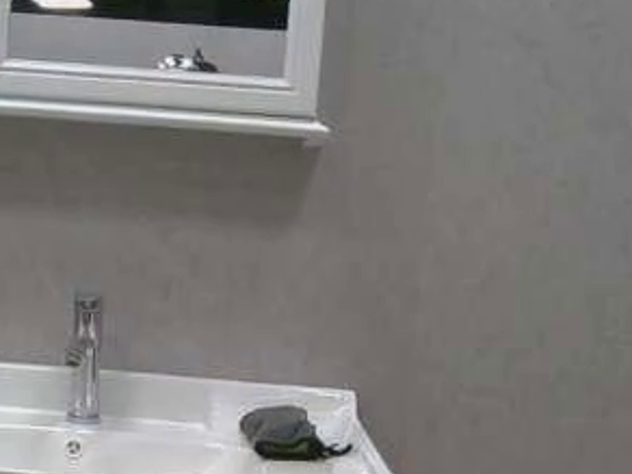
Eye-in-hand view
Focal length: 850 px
In this photo, of point column 308, row 446 and point column 475, row 24, the one closer to the camera is point column 308, row 446.
The z-distance from the camera to point column 163, row 150 is 125cm.
Point column 345, row 76 appears at a camera distance of 125cm.
